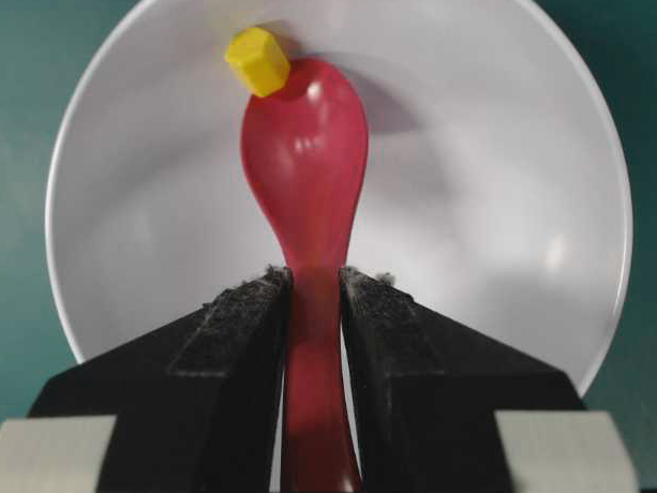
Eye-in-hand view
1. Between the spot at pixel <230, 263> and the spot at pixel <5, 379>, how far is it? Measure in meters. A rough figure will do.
Straight line: 0.11 m.
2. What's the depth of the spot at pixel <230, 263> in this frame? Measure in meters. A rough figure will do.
0.22 m from the camera.
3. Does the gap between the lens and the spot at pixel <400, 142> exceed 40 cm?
no
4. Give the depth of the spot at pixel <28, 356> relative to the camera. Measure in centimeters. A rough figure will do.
About 26 cm from the camera.
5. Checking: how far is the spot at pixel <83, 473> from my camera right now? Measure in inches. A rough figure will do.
Close to 3 in.
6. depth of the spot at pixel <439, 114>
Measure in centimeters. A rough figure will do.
Roughly 22 cm.
